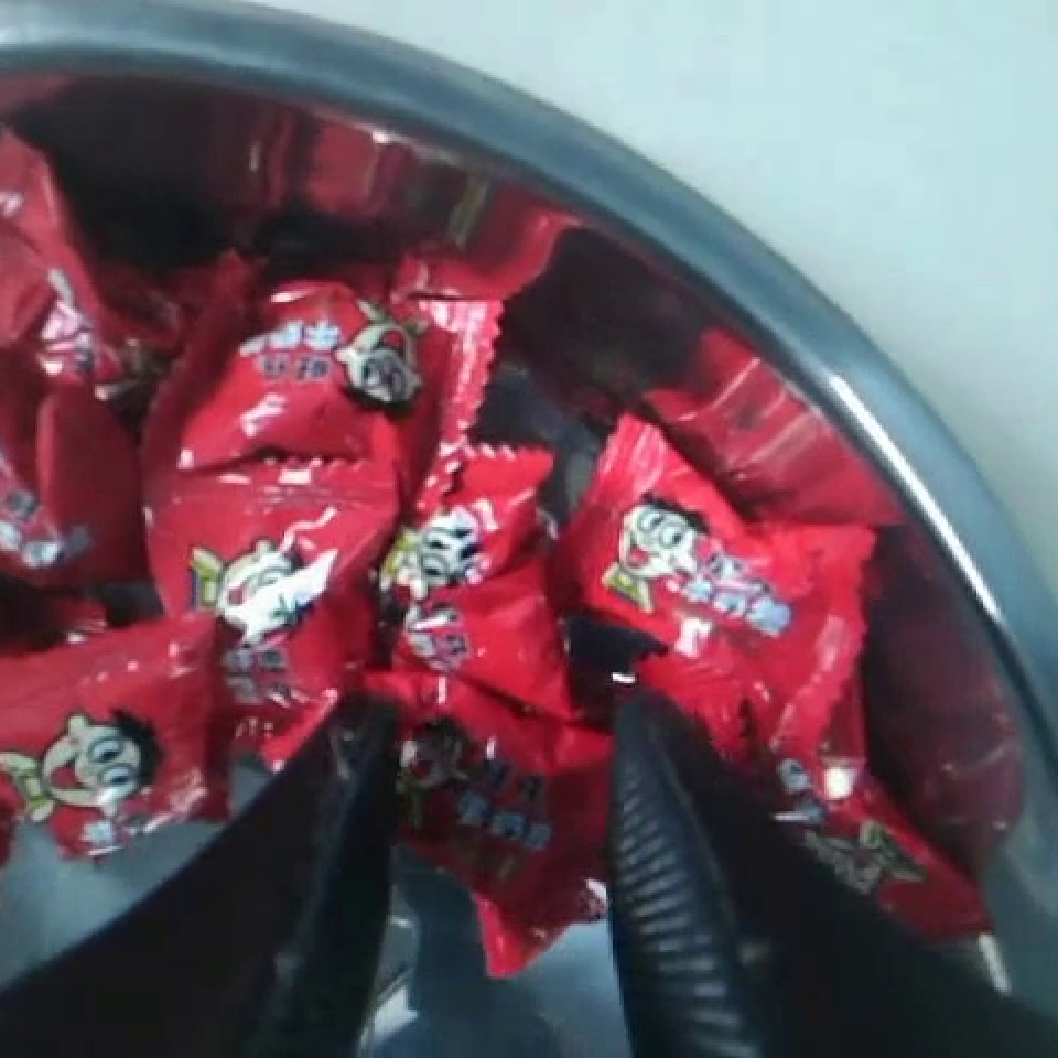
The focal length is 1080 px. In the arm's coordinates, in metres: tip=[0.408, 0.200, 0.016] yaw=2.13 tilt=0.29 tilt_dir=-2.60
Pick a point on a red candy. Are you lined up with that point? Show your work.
Red candy: at (29, 461)
Going straight down, the gripper lands at: (508, 763)
Offset right in the picture ≈ -0.056 m
Offset up in the picture ≈ 0.033 m
Picture right, in the arm's axes = (cos(yaw), sin(yaw)) = (cos(2.13), sin(2.13)) = (-0.531, 0.848)
Picture up, in the arm's axes = (-sin(yaw), cos(yaw)) = (-0.848, -0.531)
Move = offset right × picture right + offset up × picture up = -0.056 × (-0.531, 0.848) + 0.033 × (-0.848, -0.531) = (0.002, -0.065) m
New position = tip + move = (0.408, 0.200) + (0.002, -0.065) = (0.410, 0.135) m
Distance to move = √(0.002² + (-0.065)²) = 0.065 m
Lined up (within 0.02 m)? 0.065 ≥ 0.02, so no
